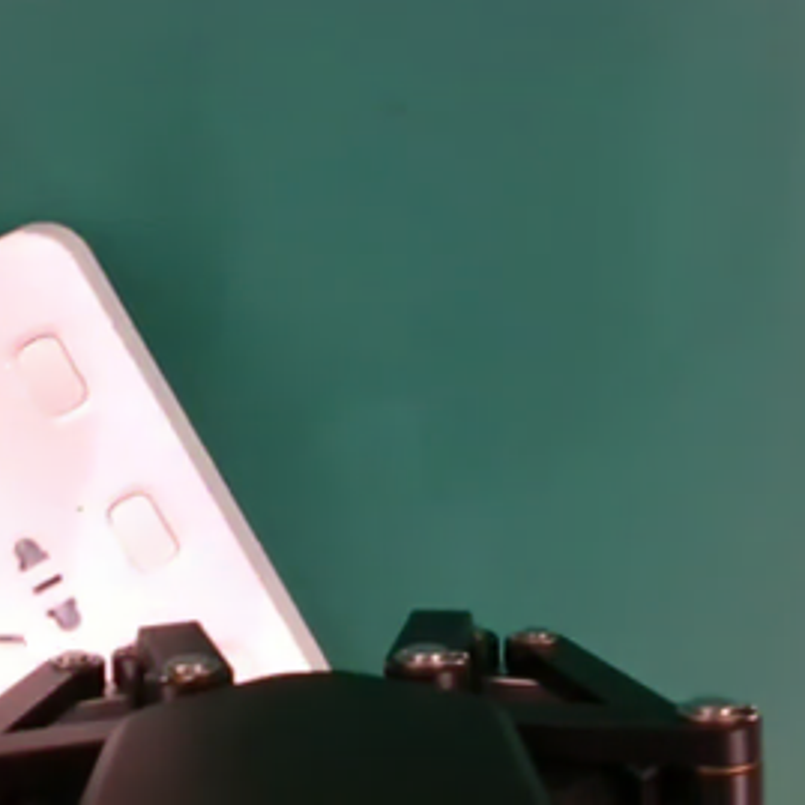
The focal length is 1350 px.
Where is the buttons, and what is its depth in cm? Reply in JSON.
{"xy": [61, 372], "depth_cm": 30.8}
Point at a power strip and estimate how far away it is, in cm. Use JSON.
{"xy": [28, 477], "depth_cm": 31.0}
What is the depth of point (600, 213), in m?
0.336
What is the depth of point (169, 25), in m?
0.326
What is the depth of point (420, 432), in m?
0.341
